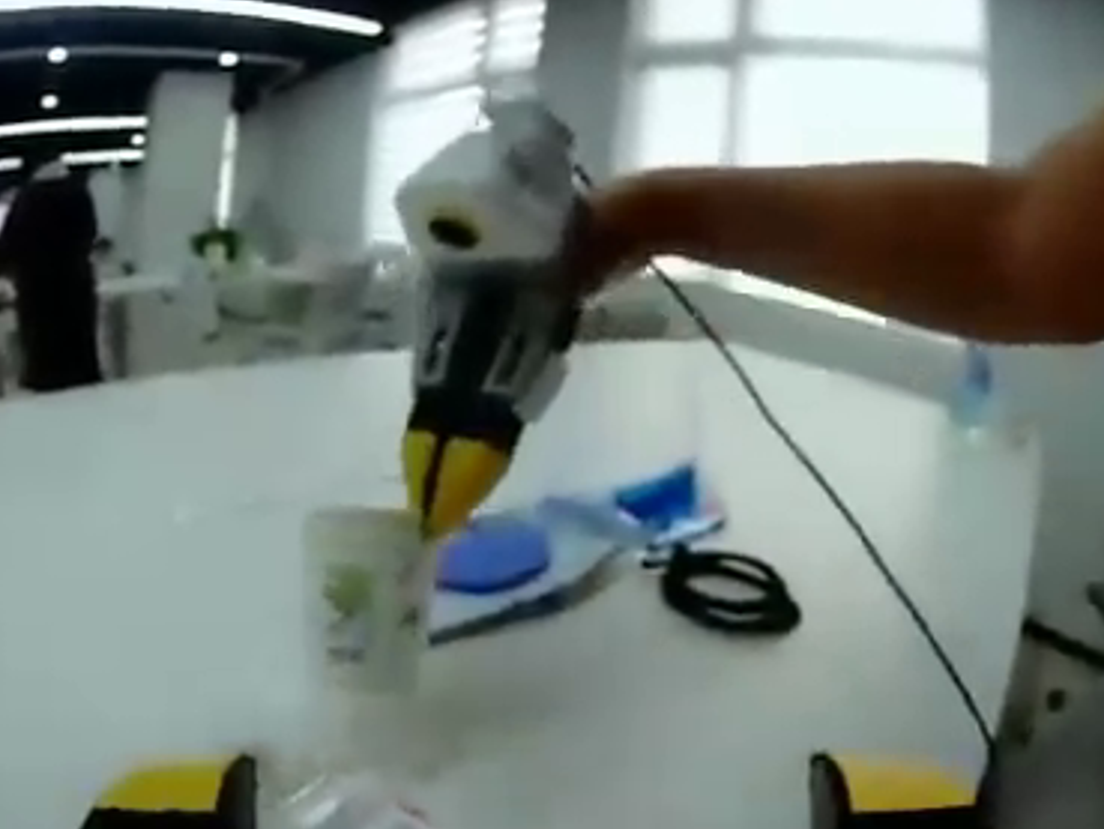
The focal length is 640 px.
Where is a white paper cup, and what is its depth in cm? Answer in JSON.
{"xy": [366, 555], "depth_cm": 26.5}
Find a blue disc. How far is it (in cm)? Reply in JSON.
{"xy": [492, 555], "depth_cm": 46.5}
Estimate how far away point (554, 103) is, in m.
2.952
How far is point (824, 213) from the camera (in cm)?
25.8
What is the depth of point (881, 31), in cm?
173.9
